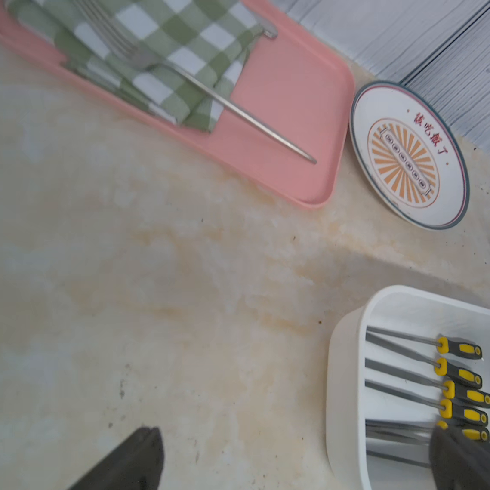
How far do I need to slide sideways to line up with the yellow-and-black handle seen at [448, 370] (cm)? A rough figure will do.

17 to the right

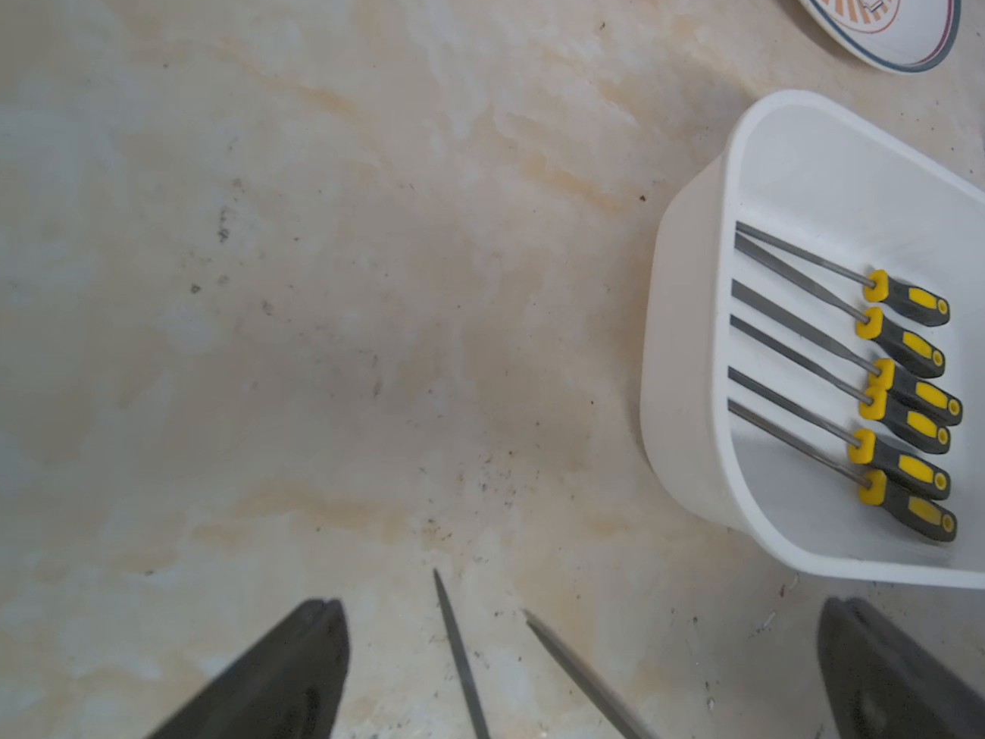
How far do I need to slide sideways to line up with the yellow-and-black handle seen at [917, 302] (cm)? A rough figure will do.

20 to the right

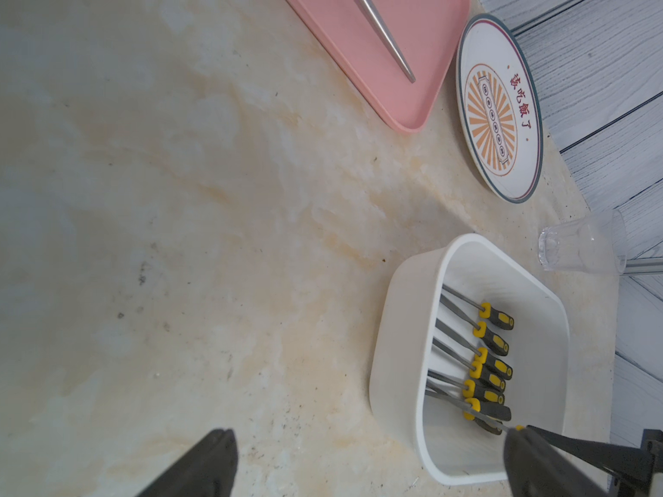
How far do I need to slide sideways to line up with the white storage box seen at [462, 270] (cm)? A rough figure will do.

10 to the right

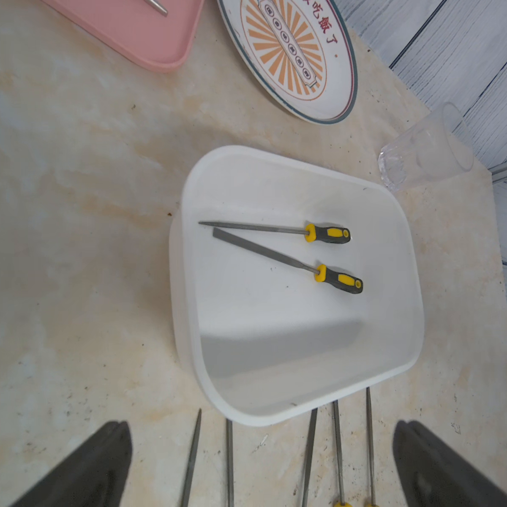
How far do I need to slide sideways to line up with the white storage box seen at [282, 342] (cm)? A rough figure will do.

3 to the right

